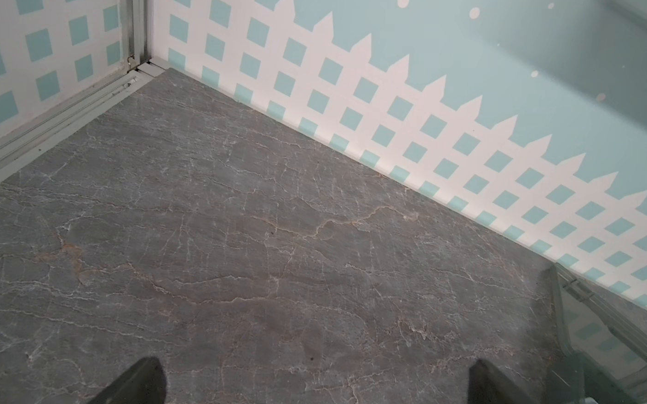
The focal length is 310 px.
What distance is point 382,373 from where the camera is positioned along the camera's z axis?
0.977 feet

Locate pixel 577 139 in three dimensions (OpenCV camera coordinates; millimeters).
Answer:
(372, -85, 469)

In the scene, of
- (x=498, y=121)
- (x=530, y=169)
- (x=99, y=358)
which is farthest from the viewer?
(x=530, y=169)

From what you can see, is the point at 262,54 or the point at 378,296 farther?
the point at 262,54

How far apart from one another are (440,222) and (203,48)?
45.7 centimetres

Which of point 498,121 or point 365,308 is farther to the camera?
point 498,121

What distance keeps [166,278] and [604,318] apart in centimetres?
63.2

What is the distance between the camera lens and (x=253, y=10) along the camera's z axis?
440 millimetres

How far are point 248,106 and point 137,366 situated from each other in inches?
17.57

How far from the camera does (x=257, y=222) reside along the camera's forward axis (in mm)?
351

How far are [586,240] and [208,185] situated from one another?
637mm

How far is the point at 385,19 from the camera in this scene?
0.421 m

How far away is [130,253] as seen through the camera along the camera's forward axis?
0.891 ft

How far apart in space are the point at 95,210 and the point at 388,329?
1.030 ft

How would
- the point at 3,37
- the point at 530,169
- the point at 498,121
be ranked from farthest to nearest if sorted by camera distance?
1. the point at 530,169
2. the point at 498,121
3. the point at 3,37

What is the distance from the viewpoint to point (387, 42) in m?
0.437

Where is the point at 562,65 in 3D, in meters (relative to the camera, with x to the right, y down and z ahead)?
(0.312, -0.168, 0.420)

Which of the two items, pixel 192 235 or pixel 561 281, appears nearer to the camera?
pixel 192 235

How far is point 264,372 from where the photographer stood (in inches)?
10.08

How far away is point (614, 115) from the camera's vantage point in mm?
442

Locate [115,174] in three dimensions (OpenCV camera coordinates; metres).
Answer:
(-0.219, -0.027, 0.315)

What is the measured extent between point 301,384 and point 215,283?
4.47 inches

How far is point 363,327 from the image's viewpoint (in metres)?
0.321
